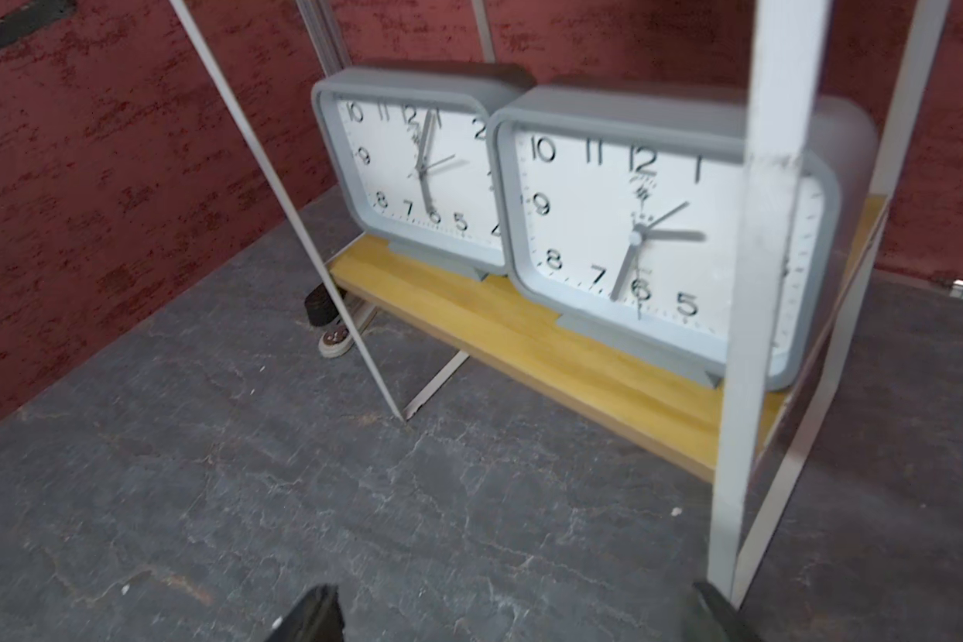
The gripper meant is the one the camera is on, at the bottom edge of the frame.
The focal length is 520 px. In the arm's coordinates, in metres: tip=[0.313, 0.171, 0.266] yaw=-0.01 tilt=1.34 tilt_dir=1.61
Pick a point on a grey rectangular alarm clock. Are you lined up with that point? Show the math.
Grey rectangular alarm clock: pixel (614, 162)
Where the gripper would land, going straight down: below the picture
Error right in the picture ≈ 0.043 m
Error up in the picture ≈ 0.163 m
Picture right, in the arm's axes = (cos(yaw), sin(yaw)) = (cos(-0.01), sin(-0.01)) = (1.000, -0.010)
Picture up, in the arm's axes = (-sin(yaw), cos(yaw)) = (0.010, 1.000)
Move = error right × picture right + error up × picture up = 0.043 × (1.000, -0.010) + 0.163 × (0.010, 1.000) = (0.045, 0.163) m
Goal = tip + move = (0.313, 0.171) + (0.045, 0.163) = (0.358, 0.334) m
Length of the move = √(0.045² + 0.163²) = 0.169 m
Lined up (within 0.02 m)? 0.169 ≥ 0.02, so no
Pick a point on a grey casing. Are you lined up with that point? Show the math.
Grey casing: pixel (691, 120)
Where the gripper would land, going straight down: below the picture
Error right in the picture ≈ 0.070 m
Error up in the picture ≈ 0.148 m
Picture right, in the arm's axes = (cos(yaw), sin(yaw)) = (cos(-0.01), sin(-0.01)) = (1.000, -0.010)
Picture up, in the arm's axes = (-sin(yaw), cos(yaw)) = (0.010, 1.000)
Move = error right × picture right + error up × picture up = 0.070 × (1.000, -0.010) + 0.148 × (0.010, 1.000) = (0.071, 0.147) m
Goal = tip + move = (0.313, 0.171) + (0.071, 0.147) = (0.384, 0.318) m
Length of the move = √(0.071² + 0.147²) = 0.163 m
Lined up (within 0.02 m)? 0.163 ≥ 0.02, so no
